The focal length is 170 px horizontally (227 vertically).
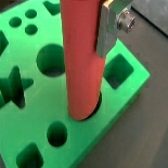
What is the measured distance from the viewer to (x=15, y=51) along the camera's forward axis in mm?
262

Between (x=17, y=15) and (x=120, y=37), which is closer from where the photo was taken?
(x=17, y=15)

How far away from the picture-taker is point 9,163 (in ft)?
0.648

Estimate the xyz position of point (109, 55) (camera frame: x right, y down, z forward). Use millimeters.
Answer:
(44, -36, 289)

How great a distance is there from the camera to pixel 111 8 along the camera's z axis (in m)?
0.112

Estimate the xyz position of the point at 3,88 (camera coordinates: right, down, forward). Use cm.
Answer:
(-12.2, 0.5, 25.4)

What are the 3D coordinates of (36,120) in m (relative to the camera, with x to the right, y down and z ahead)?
(-0.062, 0.036, 0.223)

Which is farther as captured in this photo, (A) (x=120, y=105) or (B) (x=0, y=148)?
(A) (x=120, y=105)

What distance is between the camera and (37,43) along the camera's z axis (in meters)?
0.276

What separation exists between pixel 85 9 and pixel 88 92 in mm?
80

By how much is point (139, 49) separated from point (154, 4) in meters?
0.107

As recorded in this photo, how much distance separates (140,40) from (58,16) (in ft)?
0.639

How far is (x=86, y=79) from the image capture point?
0.555ft

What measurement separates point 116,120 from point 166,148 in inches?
3.38

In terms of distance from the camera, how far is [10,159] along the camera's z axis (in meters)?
0.199

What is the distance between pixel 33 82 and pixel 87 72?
118mm

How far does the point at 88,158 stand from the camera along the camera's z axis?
0.264 m

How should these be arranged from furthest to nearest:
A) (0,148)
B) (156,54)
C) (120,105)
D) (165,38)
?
1. (165,38)
2. (156,54)
3. (120,105)
4. (0,148)

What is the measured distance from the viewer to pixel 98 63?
0.162 metres

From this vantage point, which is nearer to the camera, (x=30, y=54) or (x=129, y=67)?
(x=30, y=54)

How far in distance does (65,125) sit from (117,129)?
0.103m

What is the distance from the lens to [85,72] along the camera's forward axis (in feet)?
0.532

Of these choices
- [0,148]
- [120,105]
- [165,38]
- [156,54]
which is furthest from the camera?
[165,38]
